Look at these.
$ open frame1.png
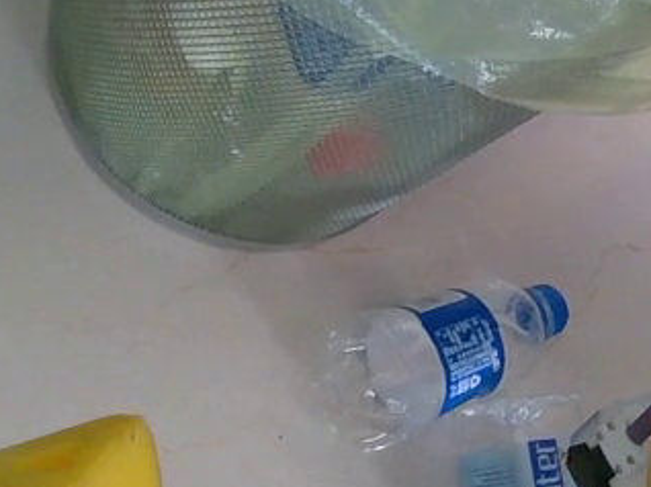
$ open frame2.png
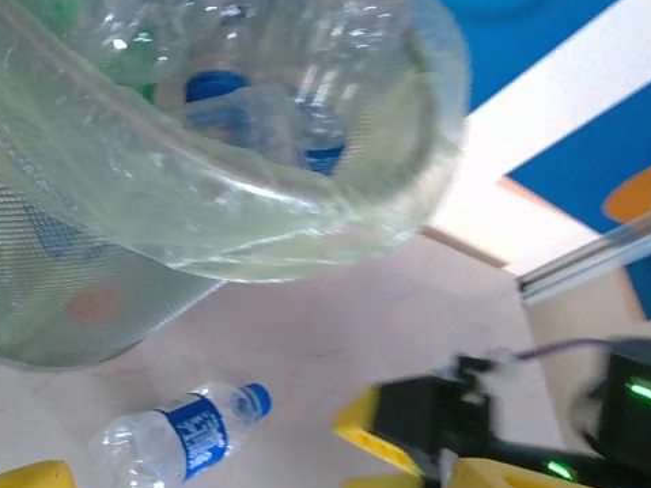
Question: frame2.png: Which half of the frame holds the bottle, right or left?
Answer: left

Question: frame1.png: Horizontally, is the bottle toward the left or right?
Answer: right

